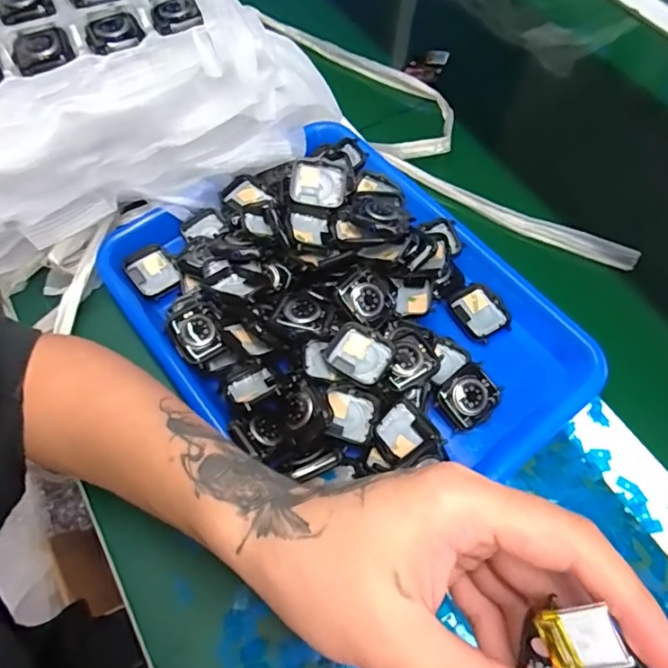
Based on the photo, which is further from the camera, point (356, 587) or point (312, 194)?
point (312, 194)

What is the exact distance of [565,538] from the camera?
164 mm

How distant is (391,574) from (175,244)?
0.349m

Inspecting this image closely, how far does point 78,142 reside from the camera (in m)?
0.373

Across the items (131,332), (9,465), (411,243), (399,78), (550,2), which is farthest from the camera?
(550,2)

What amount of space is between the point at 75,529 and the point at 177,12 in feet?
2.636

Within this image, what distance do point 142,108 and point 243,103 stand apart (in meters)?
0.072

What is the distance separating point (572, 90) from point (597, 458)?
50.35 inches

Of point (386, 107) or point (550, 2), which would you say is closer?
point (386, 107)

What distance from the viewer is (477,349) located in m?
0.393

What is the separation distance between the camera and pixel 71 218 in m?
0.409

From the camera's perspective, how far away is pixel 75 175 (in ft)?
1.272

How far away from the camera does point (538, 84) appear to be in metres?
1.374

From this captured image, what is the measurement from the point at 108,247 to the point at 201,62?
0.157m

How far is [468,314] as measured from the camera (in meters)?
0.409

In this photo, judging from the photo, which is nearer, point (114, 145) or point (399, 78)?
point (114, 145)

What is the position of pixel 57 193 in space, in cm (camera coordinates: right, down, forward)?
(-20.2, -10.3, 39.1)

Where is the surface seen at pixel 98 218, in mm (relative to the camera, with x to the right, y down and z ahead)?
(-187, -92, 424)

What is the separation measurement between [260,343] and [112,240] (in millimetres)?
150

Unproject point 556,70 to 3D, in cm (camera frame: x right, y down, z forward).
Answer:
(35.0, -41.5, 80.3)

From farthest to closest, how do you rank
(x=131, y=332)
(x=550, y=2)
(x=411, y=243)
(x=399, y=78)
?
(x=550, y=2), (x=399, y=78), (x=131, y=332), (x=411, y=243)

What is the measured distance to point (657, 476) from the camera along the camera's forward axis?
0.357m

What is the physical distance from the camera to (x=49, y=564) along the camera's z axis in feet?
2.883
